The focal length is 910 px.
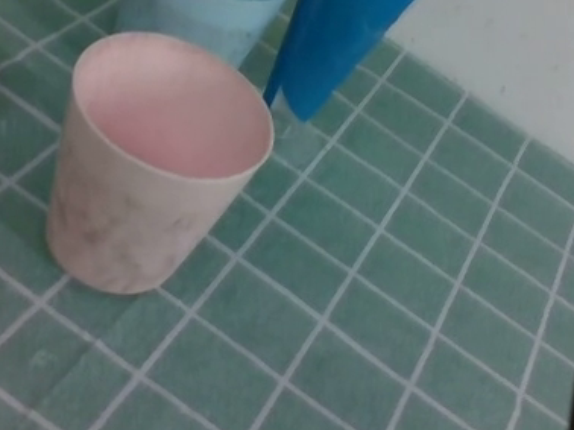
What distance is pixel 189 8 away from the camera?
0.395m

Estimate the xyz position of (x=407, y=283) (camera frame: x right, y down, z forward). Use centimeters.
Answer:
(5.9, 3.4, 45.6)

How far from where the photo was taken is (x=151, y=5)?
1.327 feet

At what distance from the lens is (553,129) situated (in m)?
0.589

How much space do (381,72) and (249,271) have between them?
8.24 inches

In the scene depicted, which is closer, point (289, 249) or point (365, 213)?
point (289, 249)

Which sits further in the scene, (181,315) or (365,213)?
(365,213)

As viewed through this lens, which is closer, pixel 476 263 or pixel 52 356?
pixel 52 356

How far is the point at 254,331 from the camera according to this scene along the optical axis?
0.393m

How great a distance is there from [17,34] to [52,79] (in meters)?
0.033

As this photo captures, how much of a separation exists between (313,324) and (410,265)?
0.079m

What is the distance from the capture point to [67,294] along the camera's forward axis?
1.189 feet

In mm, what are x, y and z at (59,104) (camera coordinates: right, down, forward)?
(-107, -52, 429)

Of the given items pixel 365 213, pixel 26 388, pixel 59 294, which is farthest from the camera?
pixel 365 213

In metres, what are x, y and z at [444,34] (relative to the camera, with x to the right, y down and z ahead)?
(0.100, -0.115, 0.581)

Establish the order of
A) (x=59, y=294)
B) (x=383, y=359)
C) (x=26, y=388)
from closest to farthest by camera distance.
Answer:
(x=26, y=388) < (x=59, y=294) < (x=383, y=359)

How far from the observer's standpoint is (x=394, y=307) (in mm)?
441

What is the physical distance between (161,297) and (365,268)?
113mm

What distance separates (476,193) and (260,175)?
142 millimetres

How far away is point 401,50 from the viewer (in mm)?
596

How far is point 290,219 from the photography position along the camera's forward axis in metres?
0.448

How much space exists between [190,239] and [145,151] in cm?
6.0

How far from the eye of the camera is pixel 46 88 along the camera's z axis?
1.416ft
